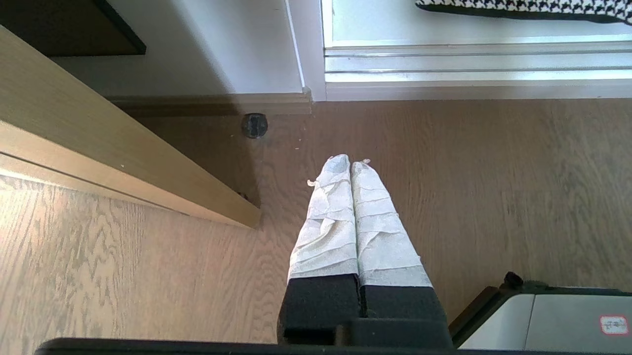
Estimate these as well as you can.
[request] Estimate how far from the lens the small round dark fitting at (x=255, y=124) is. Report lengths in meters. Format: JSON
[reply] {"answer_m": 0.762}
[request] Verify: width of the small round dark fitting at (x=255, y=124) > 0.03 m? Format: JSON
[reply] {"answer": true}
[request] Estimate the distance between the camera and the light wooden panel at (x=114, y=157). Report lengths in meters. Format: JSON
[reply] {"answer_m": 0.247}
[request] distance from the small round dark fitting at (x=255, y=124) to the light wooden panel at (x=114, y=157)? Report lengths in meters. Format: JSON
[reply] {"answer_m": 0.528}
